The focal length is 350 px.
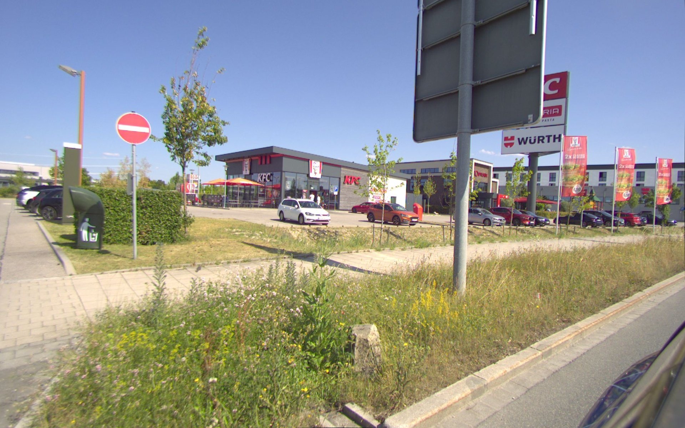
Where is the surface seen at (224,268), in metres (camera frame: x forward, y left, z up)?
(6.96, 2.23, -1.11)

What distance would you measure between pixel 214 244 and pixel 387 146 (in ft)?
30.5

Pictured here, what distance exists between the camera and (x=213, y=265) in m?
7.10

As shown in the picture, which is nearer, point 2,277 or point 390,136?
point 2,277

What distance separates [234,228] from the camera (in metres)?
14.3

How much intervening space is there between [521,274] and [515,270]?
0.23 m

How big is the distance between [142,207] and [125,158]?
80702mm

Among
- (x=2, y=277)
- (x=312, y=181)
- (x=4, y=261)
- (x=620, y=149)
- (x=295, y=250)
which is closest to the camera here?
(x=2, y=277)

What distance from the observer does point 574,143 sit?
23.7m

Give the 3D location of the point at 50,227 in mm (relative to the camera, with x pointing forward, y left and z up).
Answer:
(12459, 10118, -579)

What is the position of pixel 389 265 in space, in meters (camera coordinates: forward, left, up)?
(7.90, -1.15, -1.20)

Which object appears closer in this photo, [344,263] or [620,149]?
[344,263]

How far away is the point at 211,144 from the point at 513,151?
51.1m

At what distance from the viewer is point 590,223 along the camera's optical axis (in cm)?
3614

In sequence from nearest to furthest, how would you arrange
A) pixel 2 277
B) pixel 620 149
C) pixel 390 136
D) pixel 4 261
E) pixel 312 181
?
pixel 2 277 < pixel 4 261 < pixel 390 136 < pixel 620 149 < pixel 312 181

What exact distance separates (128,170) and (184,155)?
79.7 m

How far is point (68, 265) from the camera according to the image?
6.35 metres

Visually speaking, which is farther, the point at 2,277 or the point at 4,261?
the point at 4,261

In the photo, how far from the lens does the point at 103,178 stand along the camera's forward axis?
73068 mm

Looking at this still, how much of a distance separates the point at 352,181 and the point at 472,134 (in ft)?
132

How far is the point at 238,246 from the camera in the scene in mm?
9795

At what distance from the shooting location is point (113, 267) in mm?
6445

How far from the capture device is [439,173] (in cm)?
6296
